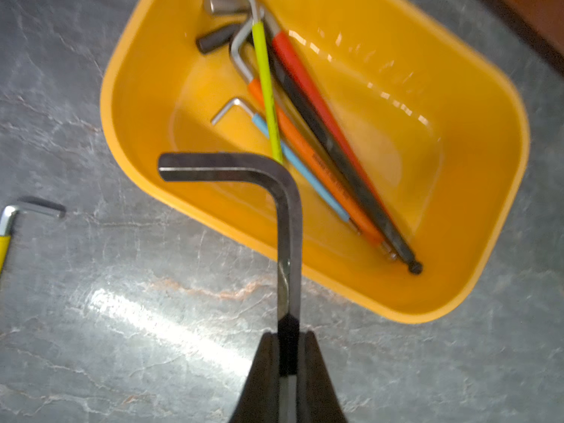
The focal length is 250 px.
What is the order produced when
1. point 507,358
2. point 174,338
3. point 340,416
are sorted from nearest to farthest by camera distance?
1. point 340,416
2. point 174,338
3. point 507,358

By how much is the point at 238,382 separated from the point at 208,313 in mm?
60

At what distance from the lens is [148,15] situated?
0.414ft

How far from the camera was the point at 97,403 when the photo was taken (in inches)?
7.64

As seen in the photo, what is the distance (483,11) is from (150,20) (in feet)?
0.92

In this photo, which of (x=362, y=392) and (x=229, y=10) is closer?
(x=229, y=10)

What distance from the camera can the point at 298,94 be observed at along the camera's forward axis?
0.633 ft

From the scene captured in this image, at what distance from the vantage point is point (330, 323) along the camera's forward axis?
22.0 cm

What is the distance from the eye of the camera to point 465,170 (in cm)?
20.6

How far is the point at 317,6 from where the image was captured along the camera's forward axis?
17.2cm

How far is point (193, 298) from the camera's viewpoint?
20.1 centimetres

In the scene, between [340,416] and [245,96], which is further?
[245,96]

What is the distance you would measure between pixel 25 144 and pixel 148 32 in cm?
12.9

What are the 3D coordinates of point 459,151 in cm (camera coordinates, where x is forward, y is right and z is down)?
(20.9, 14.6, -4.6)

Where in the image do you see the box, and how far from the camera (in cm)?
(139, 103), 14.7 cm

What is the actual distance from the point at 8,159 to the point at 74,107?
5.6cm

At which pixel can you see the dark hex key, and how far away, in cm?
[288, 219], 8.3 cm

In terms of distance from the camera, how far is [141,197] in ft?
0.63

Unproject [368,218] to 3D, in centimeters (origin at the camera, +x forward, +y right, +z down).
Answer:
(20.8, 7.1, 0.5)
